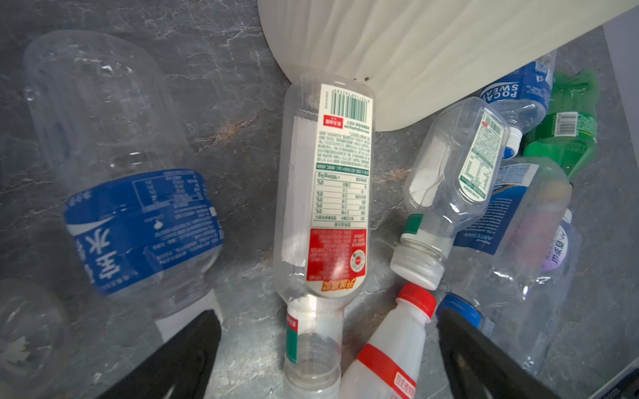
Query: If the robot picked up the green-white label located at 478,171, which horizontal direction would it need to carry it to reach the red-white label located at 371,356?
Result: Left.
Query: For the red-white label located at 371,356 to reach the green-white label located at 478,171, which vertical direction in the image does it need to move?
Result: Up.
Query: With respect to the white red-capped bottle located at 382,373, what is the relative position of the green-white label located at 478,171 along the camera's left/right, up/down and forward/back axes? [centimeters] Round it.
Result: 9 cm right; 14 cm up; 2 cm forward.
